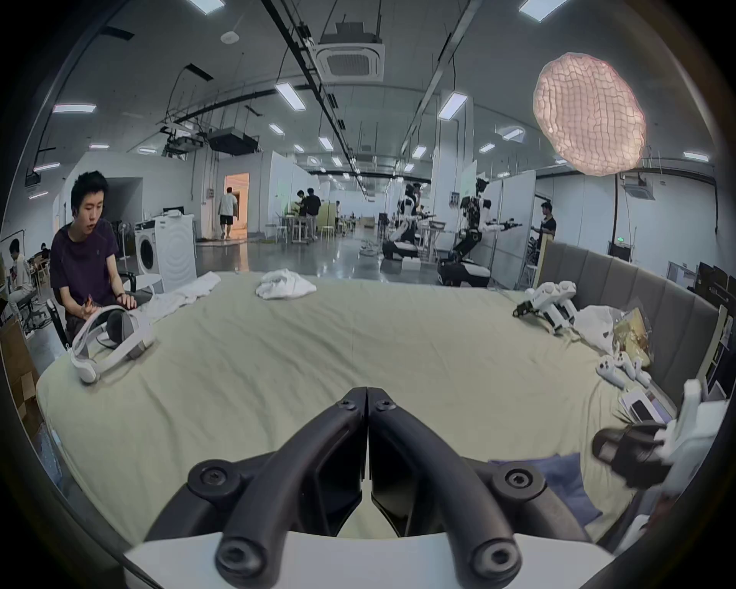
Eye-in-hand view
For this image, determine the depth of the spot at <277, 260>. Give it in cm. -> Estimated at 369.7 centimeters.
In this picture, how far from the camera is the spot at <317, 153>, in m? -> 6.436 meters from the camera.
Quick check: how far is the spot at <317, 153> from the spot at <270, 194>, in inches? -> Just about 90.8 inches.
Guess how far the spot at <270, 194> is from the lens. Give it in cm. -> The spot at <270, 194> sits about 583.9 centimeters away.
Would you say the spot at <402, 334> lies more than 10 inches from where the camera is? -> Yes.
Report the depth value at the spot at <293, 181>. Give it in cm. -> I'd estimate 642.1 centimeters.
